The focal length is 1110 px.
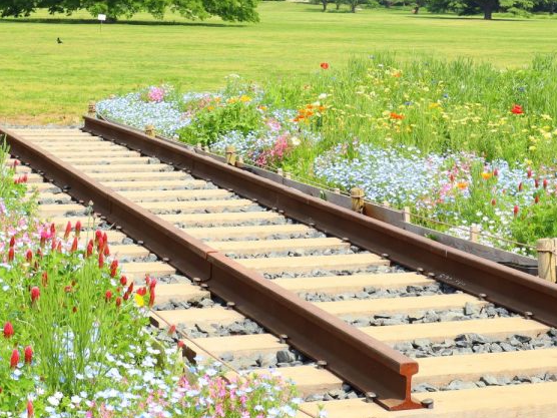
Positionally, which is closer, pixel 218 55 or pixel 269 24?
pixel 218 55

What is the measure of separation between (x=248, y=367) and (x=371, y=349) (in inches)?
27.2

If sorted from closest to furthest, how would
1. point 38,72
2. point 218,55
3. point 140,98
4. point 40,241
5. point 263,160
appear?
point 40,241, point 263,160, point 140,98, point 38,72, point 218,55

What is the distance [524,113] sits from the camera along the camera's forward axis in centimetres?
1304

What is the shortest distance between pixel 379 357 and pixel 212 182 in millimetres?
6140

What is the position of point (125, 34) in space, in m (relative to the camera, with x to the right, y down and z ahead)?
(-6.77, -7.73, 48.54)

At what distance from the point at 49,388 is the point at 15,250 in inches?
72.0

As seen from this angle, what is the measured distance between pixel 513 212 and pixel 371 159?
247 centimetres

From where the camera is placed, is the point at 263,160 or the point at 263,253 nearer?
the point at 263,253

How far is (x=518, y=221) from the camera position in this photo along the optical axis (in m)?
8.35

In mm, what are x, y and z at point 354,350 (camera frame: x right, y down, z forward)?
(357, 670, 5310)

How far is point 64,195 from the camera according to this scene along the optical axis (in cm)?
999

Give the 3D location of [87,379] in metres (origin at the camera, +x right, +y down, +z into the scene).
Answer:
(-0.83, 0.74, 4.78)

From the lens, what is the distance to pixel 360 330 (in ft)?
18.3

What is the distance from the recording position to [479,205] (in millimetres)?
8882

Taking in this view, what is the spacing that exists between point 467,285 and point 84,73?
20.1m

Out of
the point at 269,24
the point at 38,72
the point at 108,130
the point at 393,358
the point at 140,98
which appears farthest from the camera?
the point at 269,24

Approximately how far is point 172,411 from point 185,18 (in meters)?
65.2

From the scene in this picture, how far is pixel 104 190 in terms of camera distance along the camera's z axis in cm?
917

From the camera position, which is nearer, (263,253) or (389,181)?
(263,253)

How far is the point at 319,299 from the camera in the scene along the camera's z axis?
6.83 m

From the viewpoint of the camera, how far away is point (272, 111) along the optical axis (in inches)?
549

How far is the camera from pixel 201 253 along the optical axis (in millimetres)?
7073
